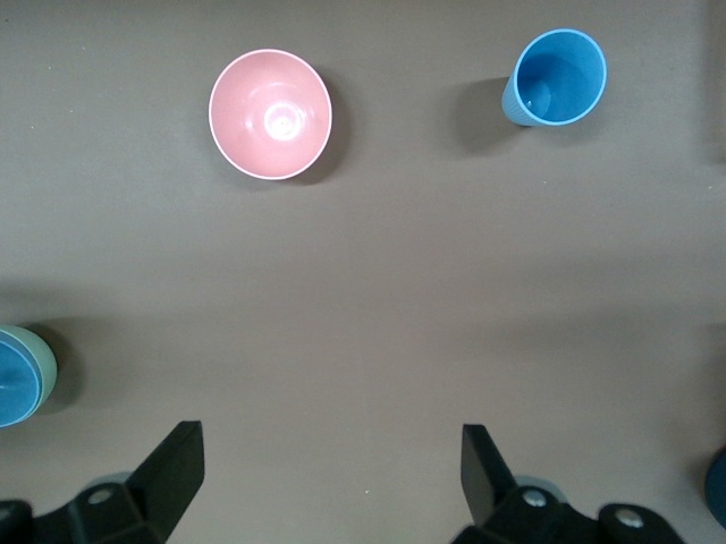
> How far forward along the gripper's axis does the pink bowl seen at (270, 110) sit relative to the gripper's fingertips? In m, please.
~0.378 m
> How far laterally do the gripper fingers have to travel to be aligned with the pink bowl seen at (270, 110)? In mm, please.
left: 98 mm
